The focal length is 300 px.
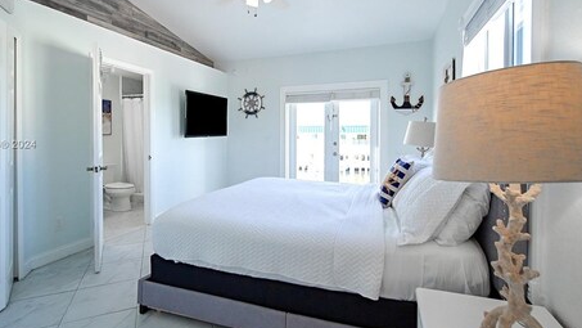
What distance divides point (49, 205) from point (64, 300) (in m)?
1.06

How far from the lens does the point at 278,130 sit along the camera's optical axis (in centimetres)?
506

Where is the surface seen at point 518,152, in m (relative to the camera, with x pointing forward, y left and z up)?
(0.65, -0.48, 0.03)

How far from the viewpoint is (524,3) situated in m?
1.52

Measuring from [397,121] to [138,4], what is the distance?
3874mm

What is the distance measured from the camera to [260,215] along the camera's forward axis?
191 centimetres

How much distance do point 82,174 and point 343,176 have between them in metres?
3.57

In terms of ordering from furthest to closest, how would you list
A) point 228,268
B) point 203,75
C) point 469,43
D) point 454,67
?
point 203,75
point 454,67
point 469,43
point 228,268

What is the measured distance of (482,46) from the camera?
2.13 meters

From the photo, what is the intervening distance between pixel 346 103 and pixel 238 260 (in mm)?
3608

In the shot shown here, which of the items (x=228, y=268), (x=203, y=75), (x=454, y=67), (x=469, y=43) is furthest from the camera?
(x=203, y=75)

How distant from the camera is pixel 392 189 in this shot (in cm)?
212

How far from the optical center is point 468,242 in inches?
60.7

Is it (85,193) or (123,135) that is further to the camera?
(123,135)

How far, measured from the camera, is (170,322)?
6.39ft

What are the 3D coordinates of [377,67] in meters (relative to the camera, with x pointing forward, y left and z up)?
(4.43, -1.27, 1.45)

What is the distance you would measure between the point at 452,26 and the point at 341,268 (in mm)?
2597

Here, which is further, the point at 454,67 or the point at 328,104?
the point at 328,104

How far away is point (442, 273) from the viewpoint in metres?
1.41

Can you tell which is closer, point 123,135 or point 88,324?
point 88,324

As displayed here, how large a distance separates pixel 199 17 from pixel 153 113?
4.70 ft

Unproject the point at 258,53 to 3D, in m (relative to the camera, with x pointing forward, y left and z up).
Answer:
(4.87, 0.55, 1.85)

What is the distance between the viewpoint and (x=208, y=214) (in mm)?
1907
